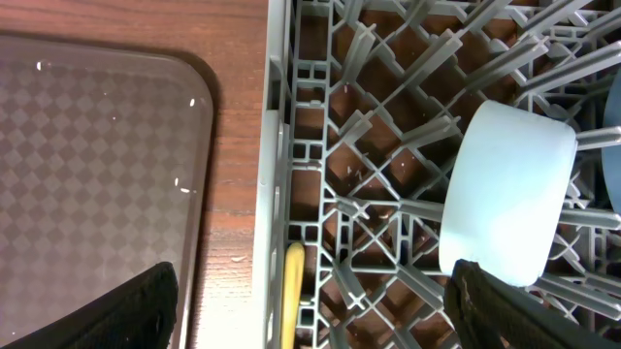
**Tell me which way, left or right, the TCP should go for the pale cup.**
right

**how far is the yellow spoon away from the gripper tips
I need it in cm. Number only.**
15.5

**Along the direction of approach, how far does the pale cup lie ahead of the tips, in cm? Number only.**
6.7

